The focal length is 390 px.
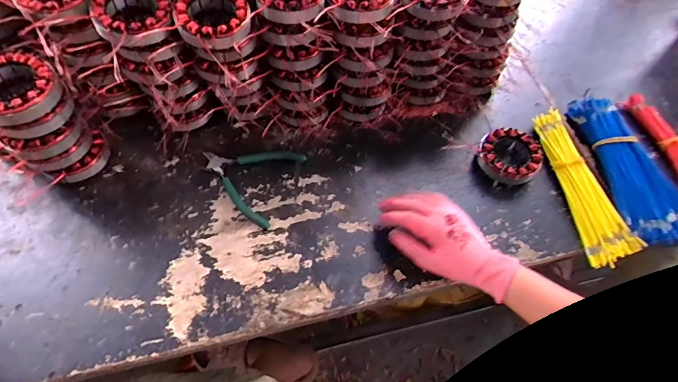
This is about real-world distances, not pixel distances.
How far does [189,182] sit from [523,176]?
18.62 inches

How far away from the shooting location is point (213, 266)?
0.489 m

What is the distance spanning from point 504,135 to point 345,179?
0.245 m

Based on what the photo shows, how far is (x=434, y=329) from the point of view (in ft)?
3.196

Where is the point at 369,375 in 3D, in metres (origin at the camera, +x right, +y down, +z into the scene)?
(0.074, 0.440, 0.932)

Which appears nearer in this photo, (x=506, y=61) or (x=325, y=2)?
(x=325, y=2)

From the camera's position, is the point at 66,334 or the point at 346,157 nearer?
the point at 66,334

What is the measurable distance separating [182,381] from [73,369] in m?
0.155

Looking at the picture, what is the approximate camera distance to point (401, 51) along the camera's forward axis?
55.5cm

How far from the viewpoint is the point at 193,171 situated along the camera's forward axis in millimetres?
562

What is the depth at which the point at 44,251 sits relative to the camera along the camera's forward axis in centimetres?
48.7

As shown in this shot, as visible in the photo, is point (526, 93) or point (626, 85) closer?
point (526, 93)

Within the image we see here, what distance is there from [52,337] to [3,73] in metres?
0.300

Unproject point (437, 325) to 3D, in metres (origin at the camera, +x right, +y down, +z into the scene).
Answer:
(0.248, 0.337, 0.982)

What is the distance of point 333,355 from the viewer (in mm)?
943

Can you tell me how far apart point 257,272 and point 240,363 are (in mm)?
355

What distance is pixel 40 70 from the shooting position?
1.418 ft

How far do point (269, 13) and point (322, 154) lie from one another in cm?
20.4

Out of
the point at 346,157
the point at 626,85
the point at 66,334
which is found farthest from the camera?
the point at 626,85

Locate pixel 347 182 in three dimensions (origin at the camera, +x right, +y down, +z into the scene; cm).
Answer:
(1.3, -1.3, 56.5)

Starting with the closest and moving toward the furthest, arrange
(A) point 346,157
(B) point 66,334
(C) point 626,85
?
1. (B) point 66,334
2. (A) point 346,157
3. (C) point 626,85

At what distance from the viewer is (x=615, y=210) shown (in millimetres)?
537

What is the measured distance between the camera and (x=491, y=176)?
0.568 metres
